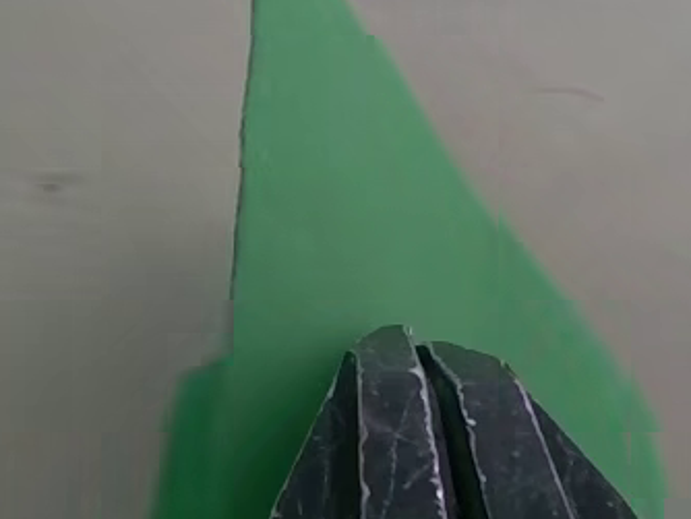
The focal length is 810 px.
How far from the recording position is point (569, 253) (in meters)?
0.154

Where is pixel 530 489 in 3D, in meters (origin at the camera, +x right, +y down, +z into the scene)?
(0.015, 0.019, 0.065)

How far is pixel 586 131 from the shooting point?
172mm

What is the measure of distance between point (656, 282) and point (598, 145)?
1.34 inches

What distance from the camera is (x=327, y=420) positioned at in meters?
0.074

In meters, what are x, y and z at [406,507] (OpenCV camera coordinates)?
(0.005, 0.019, 0.063)

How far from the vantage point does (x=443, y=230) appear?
0.135 meters

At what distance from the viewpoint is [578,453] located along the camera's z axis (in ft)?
0.227

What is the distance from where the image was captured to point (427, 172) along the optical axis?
0.142 meters

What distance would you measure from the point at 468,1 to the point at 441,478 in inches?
5.83

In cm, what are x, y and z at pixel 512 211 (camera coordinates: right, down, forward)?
(3.2, -0.9, 15.7)

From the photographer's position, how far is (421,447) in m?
0.069

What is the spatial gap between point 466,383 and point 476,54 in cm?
12.0

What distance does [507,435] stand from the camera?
7.0 cm

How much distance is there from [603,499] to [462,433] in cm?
1.3

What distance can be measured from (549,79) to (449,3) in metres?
0.030

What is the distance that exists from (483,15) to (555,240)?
0.063 meters

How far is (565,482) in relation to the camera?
6.6cm
